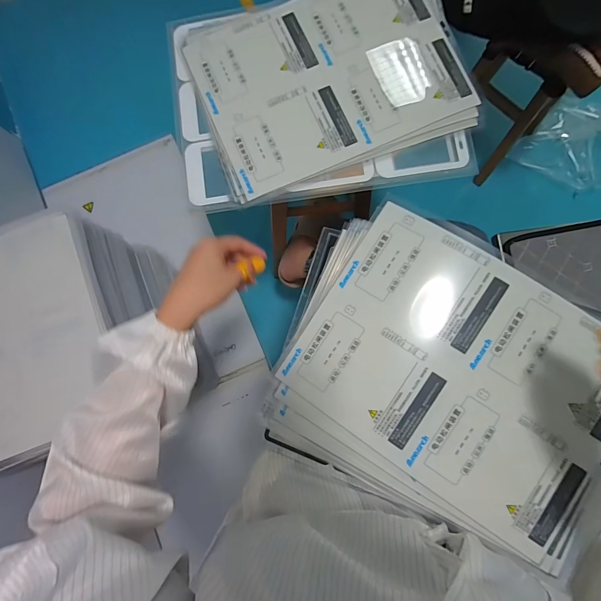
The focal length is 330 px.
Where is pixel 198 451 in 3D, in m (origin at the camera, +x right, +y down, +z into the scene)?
(-0.318, 0.473, 1.019)

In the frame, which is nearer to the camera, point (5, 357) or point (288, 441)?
point (288, 441)

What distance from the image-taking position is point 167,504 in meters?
0.344

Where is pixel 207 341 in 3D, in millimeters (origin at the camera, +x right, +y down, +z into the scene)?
(-303, 136, 1070)

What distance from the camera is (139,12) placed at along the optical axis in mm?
1722

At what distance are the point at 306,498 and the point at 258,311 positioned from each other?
2.456ft

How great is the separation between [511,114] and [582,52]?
25.2cm

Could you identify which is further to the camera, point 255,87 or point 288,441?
point 255,87

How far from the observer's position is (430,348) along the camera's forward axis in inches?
15.72

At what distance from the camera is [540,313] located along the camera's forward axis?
39.2cm

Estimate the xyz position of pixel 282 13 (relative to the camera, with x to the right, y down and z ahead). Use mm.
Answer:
(-28, -438, 517)

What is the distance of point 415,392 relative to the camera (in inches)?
15.61

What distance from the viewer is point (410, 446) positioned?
38.9cm

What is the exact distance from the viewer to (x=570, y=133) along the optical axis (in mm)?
1072

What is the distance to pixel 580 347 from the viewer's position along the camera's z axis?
1.257ft

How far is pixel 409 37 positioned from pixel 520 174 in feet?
2.573

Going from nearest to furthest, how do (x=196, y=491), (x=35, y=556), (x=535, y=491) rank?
(x=35, y=556) < (x=535, y=491) < (x=196, y=491)

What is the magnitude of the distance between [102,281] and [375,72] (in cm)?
58.5

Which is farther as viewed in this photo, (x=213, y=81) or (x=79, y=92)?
(x=79, y=92)

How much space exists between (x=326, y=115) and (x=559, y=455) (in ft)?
1.737

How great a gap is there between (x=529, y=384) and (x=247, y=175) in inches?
17.80

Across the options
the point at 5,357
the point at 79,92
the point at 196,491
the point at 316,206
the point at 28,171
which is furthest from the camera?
the point at 79,92

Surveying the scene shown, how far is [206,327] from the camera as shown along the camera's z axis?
3.524 ft
